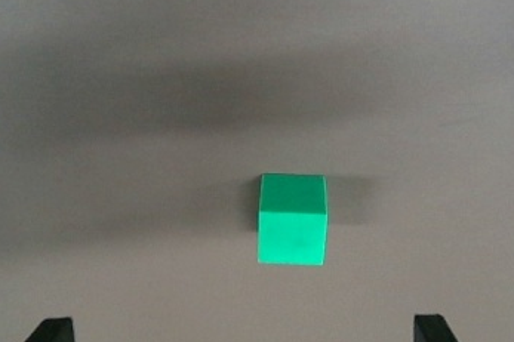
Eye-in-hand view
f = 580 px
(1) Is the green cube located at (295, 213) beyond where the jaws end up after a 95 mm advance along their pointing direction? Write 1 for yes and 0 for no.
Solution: 1
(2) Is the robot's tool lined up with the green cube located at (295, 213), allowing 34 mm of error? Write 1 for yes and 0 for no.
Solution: 1
